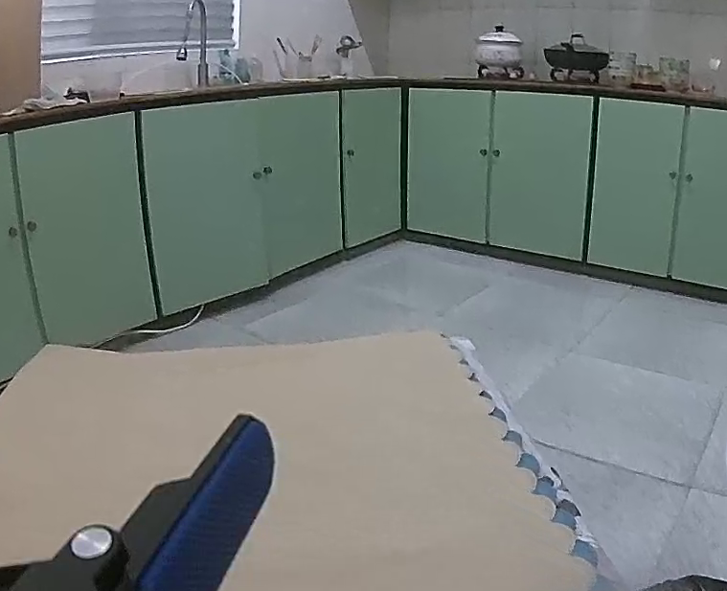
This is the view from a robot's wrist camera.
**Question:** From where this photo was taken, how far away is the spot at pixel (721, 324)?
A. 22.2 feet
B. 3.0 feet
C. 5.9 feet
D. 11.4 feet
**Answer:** C. 5.9 feet

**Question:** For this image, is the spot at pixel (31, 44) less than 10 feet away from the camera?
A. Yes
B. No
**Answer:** A. Yes

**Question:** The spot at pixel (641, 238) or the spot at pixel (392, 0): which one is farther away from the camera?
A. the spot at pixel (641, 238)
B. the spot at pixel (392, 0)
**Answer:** B. the spot at pixel (392, 0)

